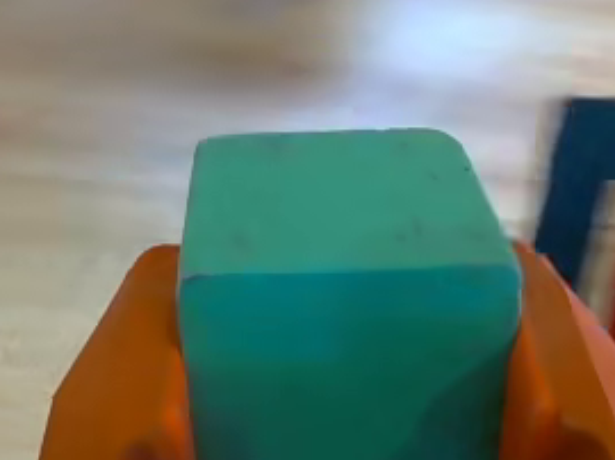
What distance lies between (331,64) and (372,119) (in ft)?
0.056

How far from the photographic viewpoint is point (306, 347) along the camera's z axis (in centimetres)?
11.0

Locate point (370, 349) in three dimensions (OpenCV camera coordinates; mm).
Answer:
(8, 15, 111)

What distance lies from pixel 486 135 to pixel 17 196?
115mm

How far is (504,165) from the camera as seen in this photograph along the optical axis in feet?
0.735

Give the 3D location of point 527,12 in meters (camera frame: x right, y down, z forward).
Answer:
(0.051, -0.050, 0.208)

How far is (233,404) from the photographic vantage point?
4.50 inches

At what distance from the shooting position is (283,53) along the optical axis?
0.207m

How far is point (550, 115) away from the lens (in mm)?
219

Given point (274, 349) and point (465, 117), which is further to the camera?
point (465, 117)

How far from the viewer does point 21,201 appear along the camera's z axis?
0.217 meters

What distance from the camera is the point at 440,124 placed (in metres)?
0.218

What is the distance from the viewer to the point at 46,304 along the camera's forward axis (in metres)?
0.230

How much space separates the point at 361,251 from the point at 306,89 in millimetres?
109

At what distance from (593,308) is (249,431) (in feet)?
0.506

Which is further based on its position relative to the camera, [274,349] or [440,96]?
[440,96]

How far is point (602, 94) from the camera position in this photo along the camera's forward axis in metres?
0.218

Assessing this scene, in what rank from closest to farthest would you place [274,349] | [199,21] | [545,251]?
[274,349]
[199,21]
[545,251]

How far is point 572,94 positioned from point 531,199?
0.028 metres

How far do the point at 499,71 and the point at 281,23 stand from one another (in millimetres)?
53

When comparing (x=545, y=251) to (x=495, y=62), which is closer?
(x=495, y=62)

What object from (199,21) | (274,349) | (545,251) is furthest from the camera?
(545,251)

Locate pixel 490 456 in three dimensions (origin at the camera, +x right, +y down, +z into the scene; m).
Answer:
(0.024, 0.030, 0.121)
